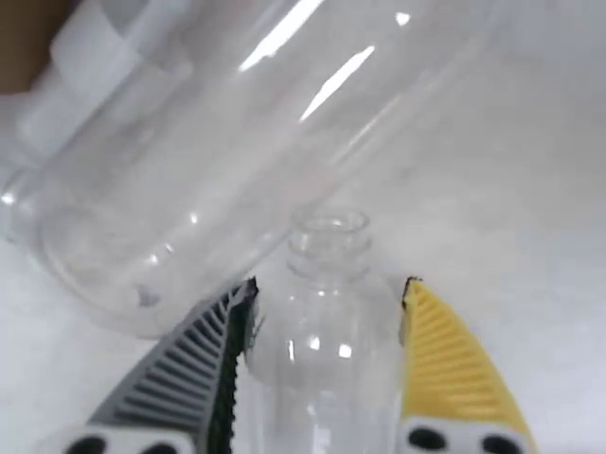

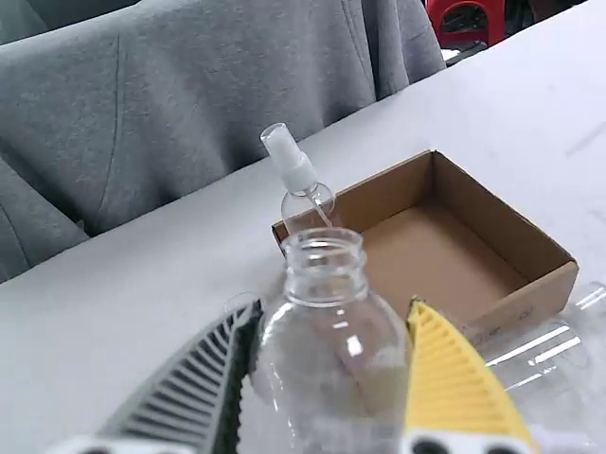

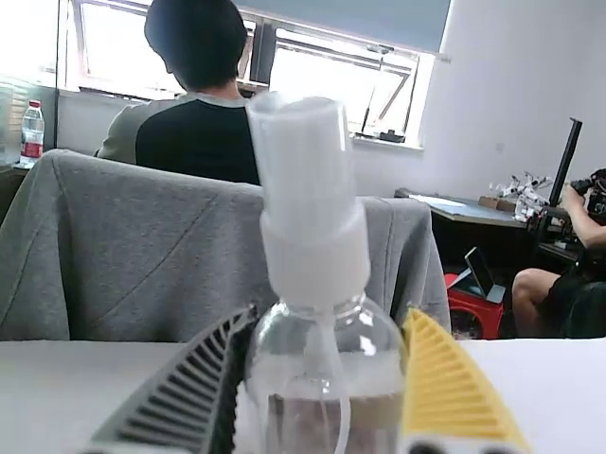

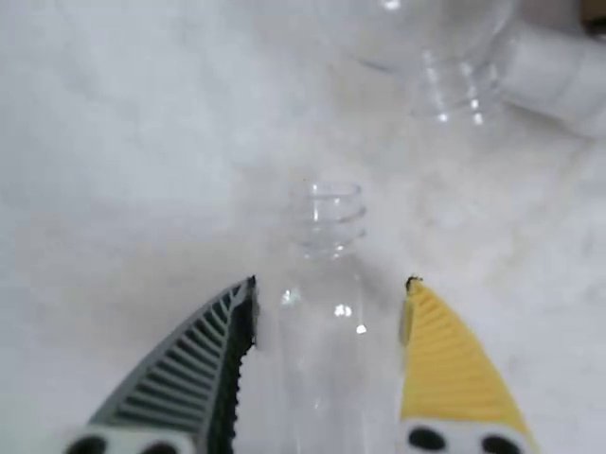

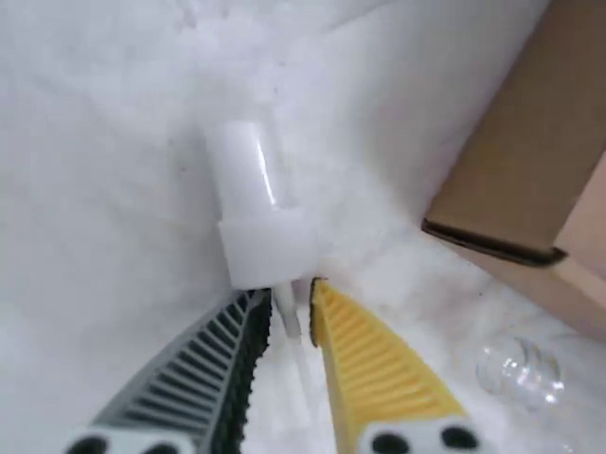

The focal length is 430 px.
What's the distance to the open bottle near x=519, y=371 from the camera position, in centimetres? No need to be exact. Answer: Maybe 16 cm.
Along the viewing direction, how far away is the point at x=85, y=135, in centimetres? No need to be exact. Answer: The depth is 12 cm.
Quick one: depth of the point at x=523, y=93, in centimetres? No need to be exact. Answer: The depth is 13 cm.
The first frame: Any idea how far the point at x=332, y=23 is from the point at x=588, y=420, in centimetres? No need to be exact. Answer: Close to 15 cm.
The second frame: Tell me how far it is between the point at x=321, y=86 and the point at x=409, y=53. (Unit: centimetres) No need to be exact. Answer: Close to 13 cm.
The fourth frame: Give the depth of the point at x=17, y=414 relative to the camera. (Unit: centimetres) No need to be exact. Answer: About 16 cm from the camera.
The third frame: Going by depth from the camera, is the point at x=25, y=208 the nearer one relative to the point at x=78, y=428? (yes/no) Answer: no
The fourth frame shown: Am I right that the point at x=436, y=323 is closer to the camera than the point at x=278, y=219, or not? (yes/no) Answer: yes
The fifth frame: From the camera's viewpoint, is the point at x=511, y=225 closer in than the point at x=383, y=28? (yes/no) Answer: yes
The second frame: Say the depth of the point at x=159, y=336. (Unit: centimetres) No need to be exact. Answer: About 36 cm.
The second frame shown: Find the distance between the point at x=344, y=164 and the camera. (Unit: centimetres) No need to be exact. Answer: 46 cm, roughly.
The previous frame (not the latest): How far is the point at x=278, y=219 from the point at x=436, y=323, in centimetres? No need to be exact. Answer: Roughly 5 cm in a straight line.
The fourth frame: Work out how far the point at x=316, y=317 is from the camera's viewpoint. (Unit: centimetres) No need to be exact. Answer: Somewhere near 14 cm.
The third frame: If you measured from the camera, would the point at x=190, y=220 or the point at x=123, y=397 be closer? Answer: I'd say the point at x=123, y=397.
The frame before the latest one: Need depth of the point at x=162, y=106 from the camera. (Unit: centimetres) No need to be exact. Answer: It's 12 cm away.
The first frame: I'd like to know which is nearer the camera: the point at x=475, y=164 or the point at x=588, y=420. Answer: The point at x=475, y=164.
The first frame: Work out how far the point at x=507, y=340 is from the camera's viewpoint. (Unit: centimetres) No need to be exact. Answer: Depth: 13 cm.
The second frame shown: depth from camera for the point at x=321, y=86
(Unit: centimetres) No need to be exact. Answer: About 49 cm.
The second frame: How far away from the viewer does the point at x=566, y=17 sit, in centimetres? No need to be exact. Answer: Close to 56 cm.
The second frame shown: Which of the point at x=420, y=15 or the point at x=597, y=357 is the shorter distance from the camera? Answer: The nearer one is the point at x=597, y=357.
